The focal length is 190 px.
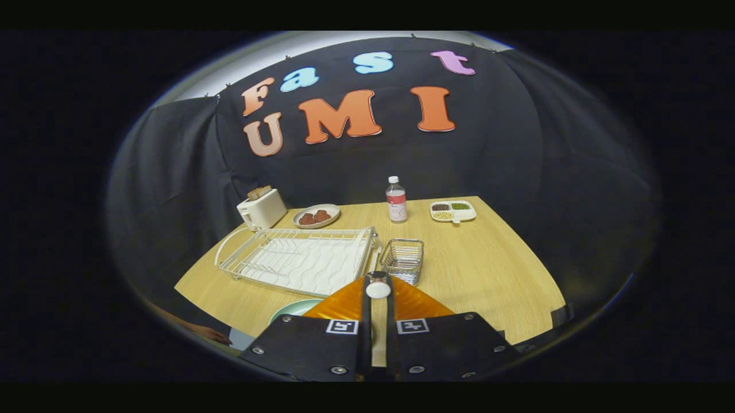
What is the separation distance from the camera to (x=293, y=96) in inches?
25.58

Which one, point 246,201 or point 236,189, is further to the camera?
point 236,189

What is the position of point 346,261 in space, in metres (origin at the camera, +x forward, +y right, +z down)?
(0.467, -0.068, 0.139)

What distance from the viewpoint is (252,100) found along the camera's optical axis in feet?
2.174

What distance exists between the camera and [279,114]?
69.9cm

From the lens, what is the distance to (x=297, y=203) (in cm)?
91.4

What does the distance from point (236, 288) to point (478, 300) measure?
60.6 cm

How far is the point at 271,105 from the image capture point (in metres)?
0.677

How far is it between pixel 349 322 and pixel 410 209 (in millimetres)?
643

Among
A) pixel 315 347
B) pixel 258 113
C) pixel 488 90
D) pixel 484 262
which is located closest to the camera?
pixel 315 347

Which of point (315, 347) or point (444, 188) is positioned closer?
point (315, 347)

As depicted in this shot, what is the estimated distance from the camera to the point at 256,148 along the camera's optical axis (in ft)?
2.660

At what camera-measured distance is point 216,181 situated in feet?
2.641

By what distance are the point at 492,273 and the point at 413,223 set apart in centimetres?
31.6

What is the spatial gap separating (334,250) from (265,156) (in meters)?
0.725

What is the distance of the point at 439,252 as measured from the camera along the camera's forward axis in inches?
18.05

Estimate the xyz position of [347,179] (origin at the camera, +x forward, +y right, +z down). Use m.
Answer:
(0.822, -0.116, -0.176)

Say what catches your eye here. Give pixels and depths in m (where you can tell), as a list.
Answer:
- divided tray [453,210]: 0.604 m
- white dish rack [298,261]: 0.487 m
- wire basket [402,259]
- spoon [377,289]
- clear bottle [395,200]
- white toaster [261,209]: 0.650 m
